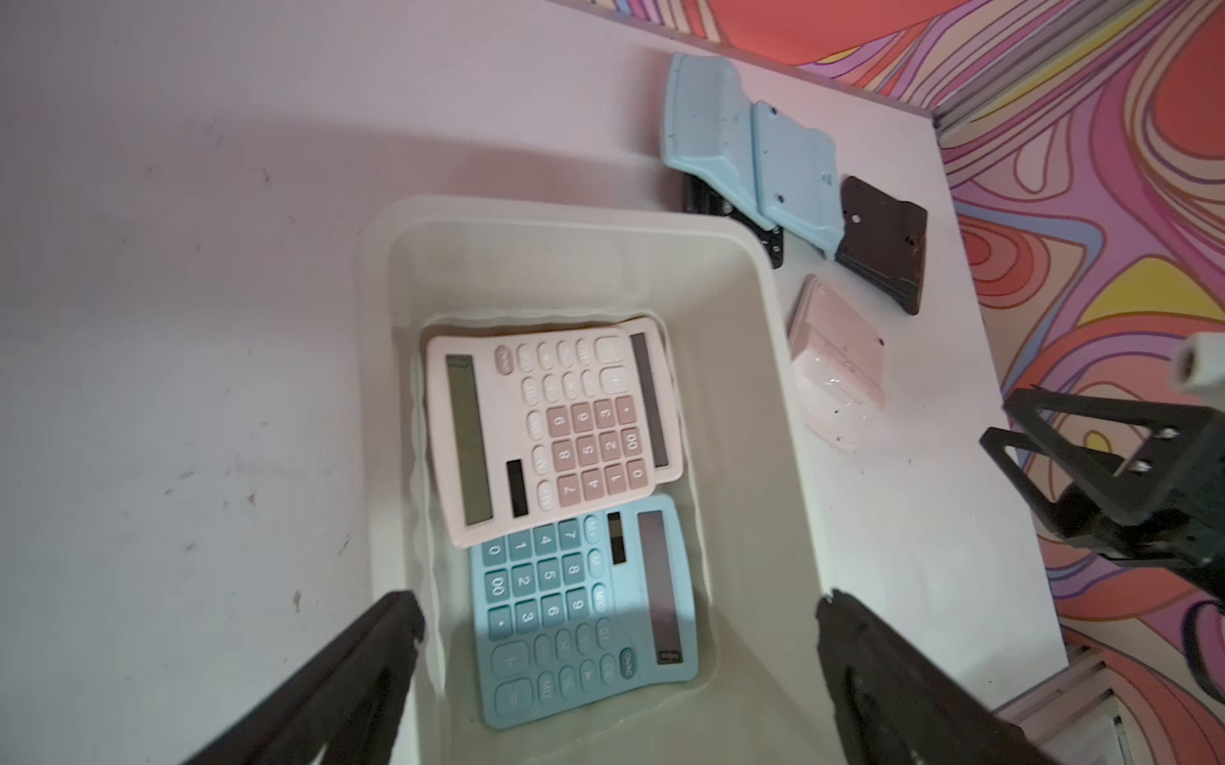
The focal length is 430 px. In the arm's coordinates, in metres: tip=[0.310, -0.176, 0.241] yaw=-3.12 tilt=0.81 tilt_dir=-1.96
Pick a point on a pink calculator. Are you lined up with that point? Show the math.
Pink calculator: pixel (555, 423)
Going straight down, the gripper lands at: (500, 541)
Gap right in the image ≈ 0.030 m
Gap up in the image ≈ 0.067 m
Image right, in the arm's axes = (cos(yaw), sin(yaw)) = (cos(-3.12), sin(-3.12)) = (-1.000, -0.022)
Image up, in the arm's axes = (-sin(yaw), cos(yaw)) = (0.022, -1.000)
Move = gap right × image right + gap up × image up = 0.030 × (-1.000, -0.022) + 0.067 × (0.022, -1.000) = (-0.029, -0.068) m
Goal = tip + move = (0.310, -0.176) + (-0.029, -0.068) = (0.281, -0.244) m
Distance to move = √((-0.029)² + (-0.068)²) = 0.074 m
Lined up (within 0.02 m)? 0.074 ≥ 0.02, so no
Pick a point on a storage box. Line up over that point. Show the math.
Storage box: pixel (478, 264)
Going straight down, the gripper lands at: (500, 541)
Gap right in the image ≈ -0.028 m
Gap up in the image ≈ 0.134 m
Image right, in the arm's axes = (cos(yaw), sin(yaw)) = (cos(-3.12), sin(-3.12)) = (-1.000, -0.022)
Image up, in the arm's axes = (-sin(yaw), cos(yaw)) = (0.022, -1.000)
Move = gap right × image right + gap up × image up = -0.028 × (-1.000, -0.022) + 0.134 × (0.022, -1.000) = (0.031, -0.133) m
Goal = tip + move = (0.310, -0.176) + (0.031, -0.133) = (0.341, -0.309) m
Distance to move = √(0.031² + (-0.133)²) = 0.137 m
Lined up to begin with (within 0.02 m)? 0.137 ≥ 0.02, so no
